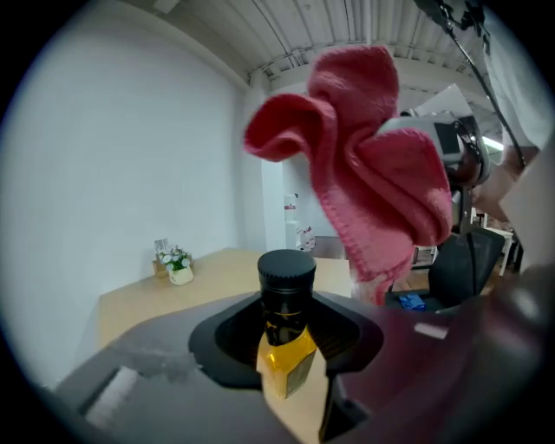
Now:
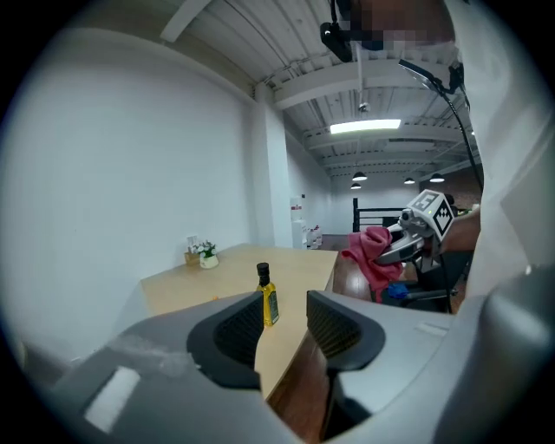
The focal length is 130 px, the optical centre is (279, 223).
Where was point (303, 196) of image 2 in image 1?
[296, 195]
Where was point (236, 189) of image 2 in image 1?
[221, 182]
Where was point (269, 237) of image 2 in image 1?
[260, 240]
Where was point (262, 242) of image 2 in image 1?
[251, 246]
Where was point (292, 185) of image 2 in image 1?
[286, 182]
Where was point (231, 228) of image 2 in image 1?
[213, 230]
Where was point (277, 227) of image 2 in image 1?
[270, 229]
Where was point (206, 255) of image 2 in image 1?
[175, 267]
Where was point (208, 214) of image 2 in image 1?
[184, 212]
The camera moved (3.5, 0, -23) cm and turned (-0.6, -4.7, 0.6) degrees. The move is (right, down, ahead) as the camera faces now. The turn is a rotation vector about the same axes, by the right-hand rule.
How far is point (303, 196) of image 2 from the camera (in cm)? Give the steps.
Same point in image 1: (296, 195)
Lens distortion: small
Corrected for the turn = (296, 195) rotated by (0.6, 4.7, -0.6) degrees = (307, 193)
Shift in x = 307 − 303 = 4 px, too small to triangulate
Depth by eye ≈ 304.7 cm
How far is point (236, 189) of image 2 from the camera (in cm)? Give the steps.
Same point in image 1: (221, 182)
Lens distortion: small
Corrected for the turn = (221, 182) rotated by (0.6, 4.7, -0.6) degrees = (233, 182)
Shift in y = 182 − 189 = -7 px, too small to triangulate
Depth by eye ≈ 133.7 cm
